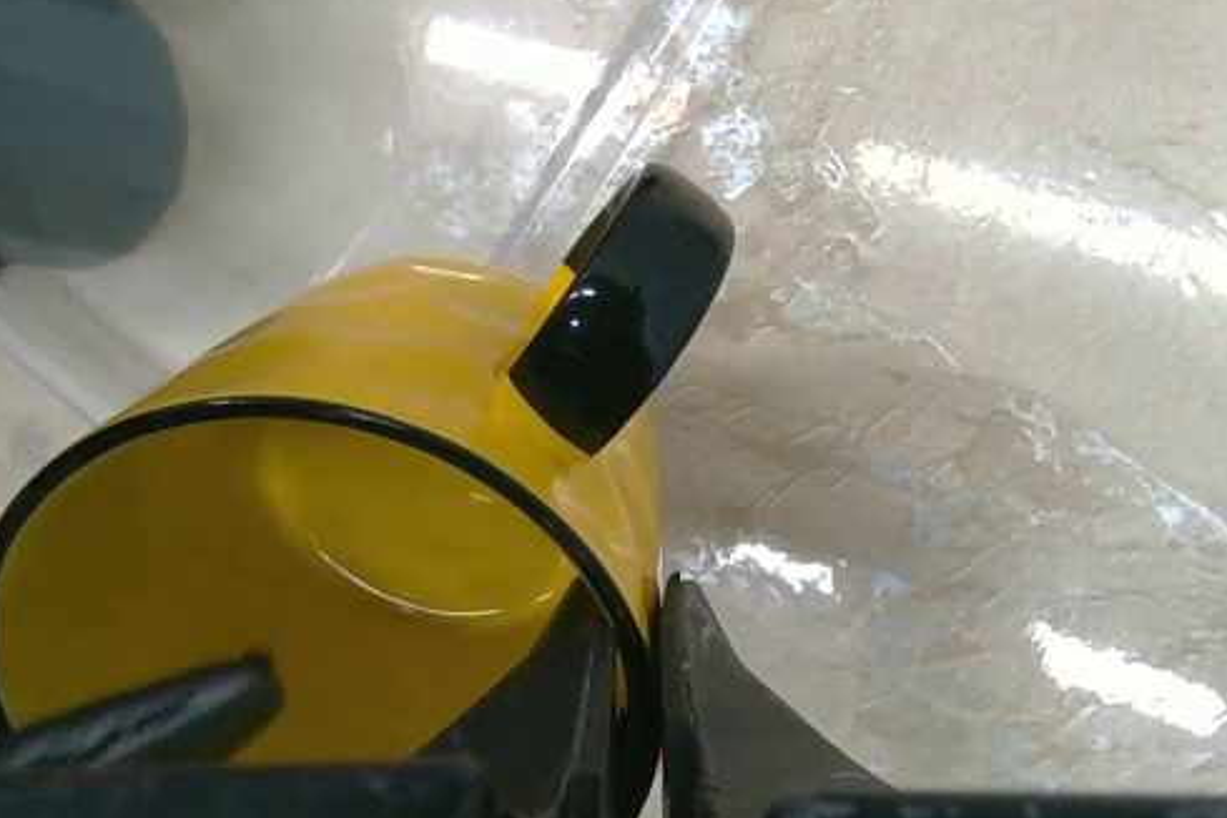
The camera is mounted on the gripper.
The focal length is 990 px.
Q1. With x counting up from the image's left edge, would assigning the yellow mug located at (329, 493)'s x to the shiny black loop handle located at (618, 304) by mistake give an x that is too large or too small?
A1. too small

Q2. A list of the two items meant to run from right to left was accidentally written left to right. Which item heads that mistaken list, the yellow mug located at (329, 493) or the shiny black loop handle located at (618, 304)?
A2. the yellow mug

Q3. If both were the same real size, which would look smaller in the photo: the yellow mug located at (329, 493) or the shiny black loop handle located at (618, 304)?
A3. the yellow mug

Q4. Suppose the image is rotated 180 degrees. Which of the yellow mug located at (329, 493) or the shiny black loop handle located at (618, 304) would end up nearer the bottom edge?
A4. the shiny black loop handle

